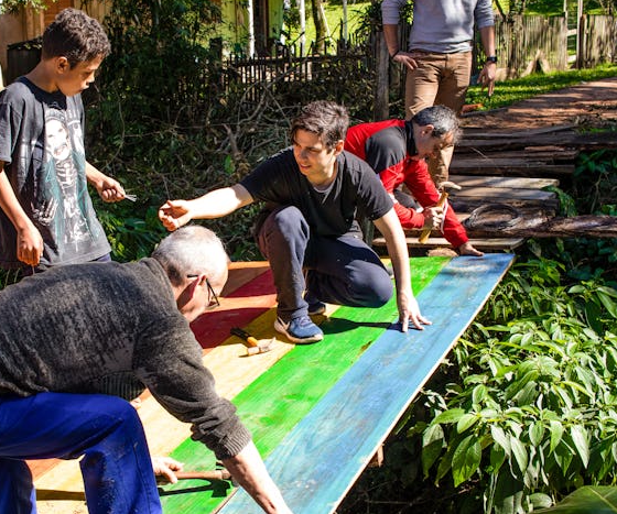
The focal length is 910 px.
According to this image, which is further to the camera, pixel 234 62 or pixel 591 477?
pixel 234 62

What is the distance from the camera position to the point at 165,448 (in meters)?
3.23

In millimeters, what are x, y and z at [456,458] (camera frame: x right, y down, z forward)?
(583, 793, 3548)

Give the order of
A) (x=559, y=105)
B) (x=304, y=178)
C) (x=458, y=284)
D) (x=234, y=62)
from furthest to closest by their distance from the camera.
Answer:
1. (x=559, y=105)
2. (x=234, y=62)
3. (x=458, y=284)
4. (x=304, y=178)

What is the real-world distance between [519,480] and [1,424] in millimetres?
2084

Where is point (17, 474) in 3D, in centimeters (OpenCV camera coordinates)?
(-88, 66, 274)

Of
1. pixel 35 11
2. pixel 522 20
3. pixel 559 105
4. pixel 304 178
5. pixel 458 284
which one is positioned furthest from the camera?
pixel 35 11

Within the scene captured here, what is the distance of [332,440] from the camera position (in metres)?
3.25

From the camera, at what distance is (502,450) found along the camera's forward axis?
3539 millimetres

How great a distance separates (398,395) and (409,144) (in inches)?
64.8

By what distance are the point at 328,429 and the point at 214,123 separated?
568 centimetres

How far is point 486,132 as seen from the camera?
9061mm

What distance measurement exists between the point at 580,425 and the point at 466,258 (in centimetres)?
211

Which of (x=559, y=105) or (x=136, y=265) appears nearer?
(x=136, y=265)

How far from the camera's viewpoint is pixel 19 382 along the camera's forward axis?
2.47 metres

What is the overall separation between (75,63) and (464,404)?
85.4 inches

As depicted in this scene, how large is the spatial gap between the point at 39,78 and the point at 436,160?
3.36 metres

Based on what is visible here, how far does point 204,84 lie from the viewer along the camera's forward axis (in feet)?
29.6

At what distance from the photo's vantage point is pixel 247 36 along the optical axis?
32.3 ft

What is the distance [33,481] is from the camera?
119 inches

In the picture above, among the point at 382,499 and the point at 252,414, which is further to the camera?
the point at 382,499

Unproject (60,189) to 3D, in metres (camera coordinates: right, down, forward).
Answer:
(-1.02, -0.28, 3.73)

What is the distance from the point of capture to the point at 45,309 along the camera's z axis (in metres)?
2.43
